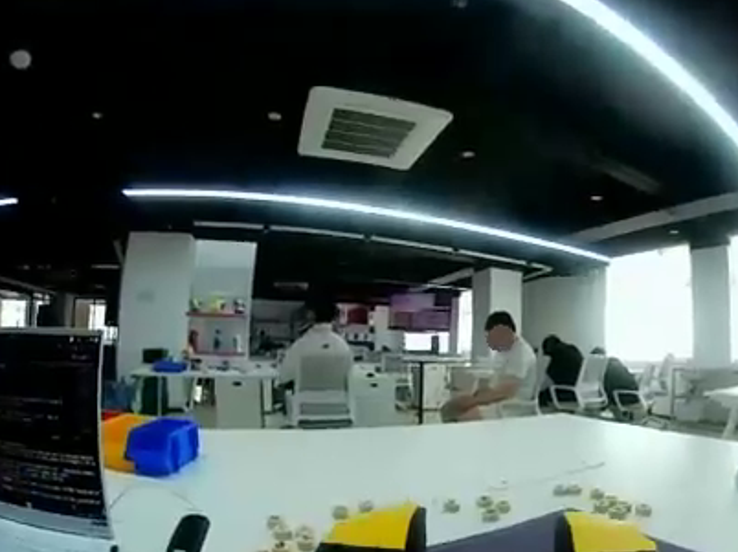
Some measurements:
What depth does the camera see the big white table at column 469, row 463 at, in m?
Somewhere near 0.750 m.
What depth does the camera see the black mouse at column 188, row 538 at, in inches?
I'd estimate 14.4 in.
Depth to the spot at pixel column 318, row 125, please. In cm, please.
The depth is 254.7 cm.
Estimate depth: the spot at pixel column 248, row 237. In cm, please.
Close to 553.8 cm.
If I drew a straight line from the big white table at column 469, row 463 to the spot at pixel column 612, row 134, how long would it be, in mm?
Looks like 2834 mm.
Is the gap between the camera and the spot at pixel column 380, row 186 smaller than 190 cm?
No
